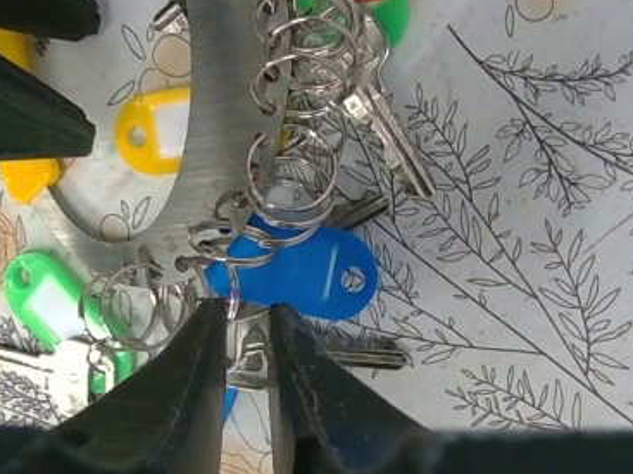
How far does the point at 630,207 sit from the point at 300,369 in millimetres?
99

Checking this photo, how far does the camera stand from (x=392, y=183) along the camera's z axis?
17.1 centimetres

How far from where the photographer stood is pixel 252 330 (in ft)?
0.582

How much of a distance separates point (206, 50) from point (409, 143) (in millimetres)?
55

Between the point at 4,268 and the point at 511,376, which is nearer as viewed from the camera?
the point at 511,376

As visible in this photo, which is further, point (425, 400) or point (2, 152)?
point (425, 400)

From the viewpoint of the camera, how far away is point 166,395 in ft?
0.295

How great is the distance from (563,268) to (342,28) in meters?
0.077

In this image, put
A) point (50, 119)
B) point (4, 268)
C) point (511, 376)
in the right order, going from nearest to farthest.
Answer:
point (50, 119) → point (511, 376) → point (4, 268)

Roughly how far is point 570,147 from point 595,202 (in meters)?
0.014

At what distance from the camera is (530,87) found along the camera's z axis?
6.44 inches

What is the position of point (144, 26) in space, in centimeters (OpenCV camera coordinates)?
(-4.7, -5.7, 17.8)

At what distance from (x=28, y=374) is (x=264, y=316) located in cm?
7.7

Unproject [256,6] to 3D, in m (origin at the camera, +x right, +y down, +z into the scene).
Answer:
(-0.015, -0.055, 0.160)

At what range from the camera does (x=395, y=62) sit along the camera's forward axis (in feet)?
0.552

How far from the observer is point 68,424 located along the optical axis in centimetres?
8.0

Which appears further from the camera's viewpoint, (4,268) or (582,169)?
(4,268)

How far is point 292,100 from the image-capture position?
168mm

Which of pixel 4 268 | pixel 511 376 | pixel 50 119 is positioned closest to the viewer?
pixel 50 119

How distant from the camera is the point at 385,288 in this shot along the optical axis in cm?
17.4

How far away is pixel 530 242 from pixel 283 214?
0.060m

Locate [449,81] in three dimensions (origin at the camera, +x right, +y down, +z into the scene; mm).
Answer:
(32, -37, 166)

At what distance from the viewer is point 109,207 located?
0.606 ft
